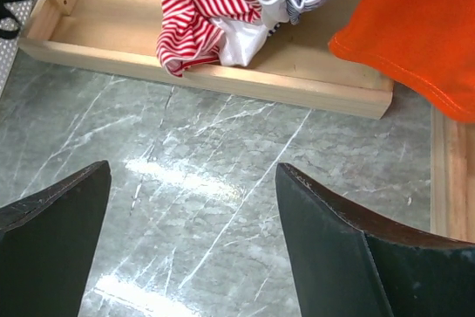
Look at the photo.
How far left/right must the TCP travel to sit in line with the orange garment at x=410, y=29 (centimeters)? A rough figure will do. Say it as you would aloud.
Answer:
Seventeen centimetres to the right
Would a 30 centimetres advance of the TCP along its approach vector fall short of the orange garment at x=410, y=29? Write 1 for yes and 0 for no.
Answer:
0
